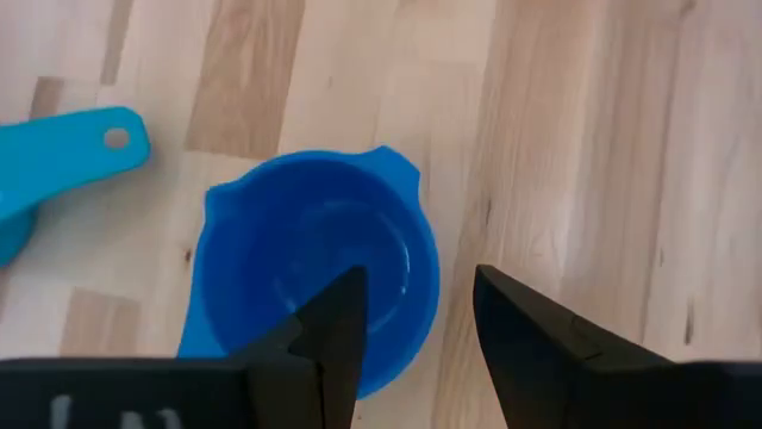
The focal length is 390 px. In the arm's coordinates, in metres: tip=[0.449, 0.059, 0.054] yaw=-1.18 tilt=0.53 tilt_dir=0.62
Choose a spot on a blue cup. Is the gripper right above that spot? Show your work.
Blue cup: at (299, 255)
Spot straight below the gripper: (431, 280)
Error right in the picture ≈ -0.055 m
Error up in the picture ≈ 0.011 m
Picture right, in the arm's axes = (cos(yaw), sin(yaw)) = (cos(-1.18), sin(-1.18)) = (0.381, -0.925)
Picture up, in the arm's axes = (-sin(yaw), cos(yaw)) = (0.925, 0.381)
Move = error right × picture right + error up × picture up = -0.055 × (0.381, -0.925) + 0.011 × (0.925, 0.381) = (-0.011, 0.055) m
Goal = tip + move = (0.449, 0.059) + (-0.011, 0.055) = (0.438, 0.114) m
Length of the move = √((-0.011)² + 0.055²) = 0.056 m
Lined up (within 0.02 m)? 0.056 ≥ 0.02, so no
